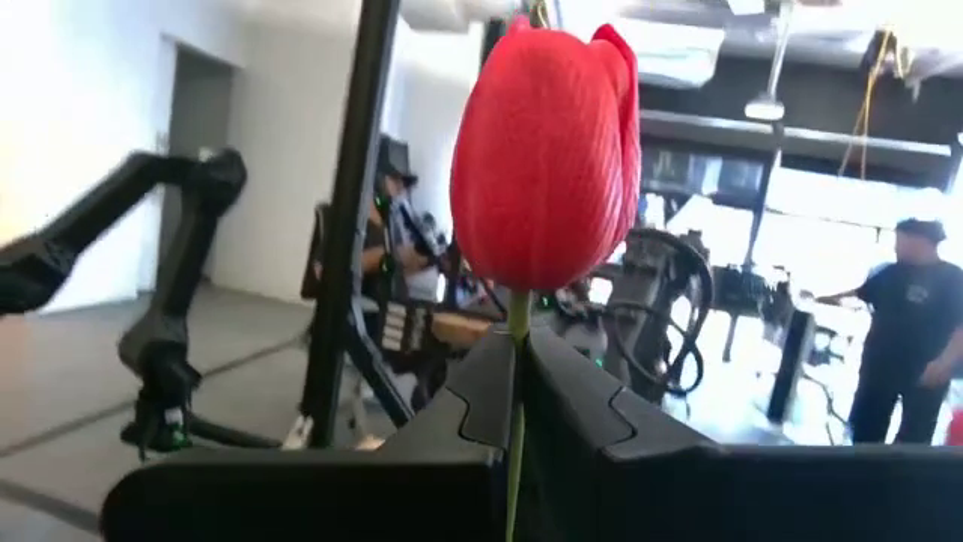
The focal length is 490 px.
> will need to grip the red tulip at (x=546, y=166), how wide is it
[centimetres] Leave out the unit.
3.9
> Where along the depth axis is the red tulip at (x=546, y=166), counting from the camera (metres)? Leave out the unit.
0.091
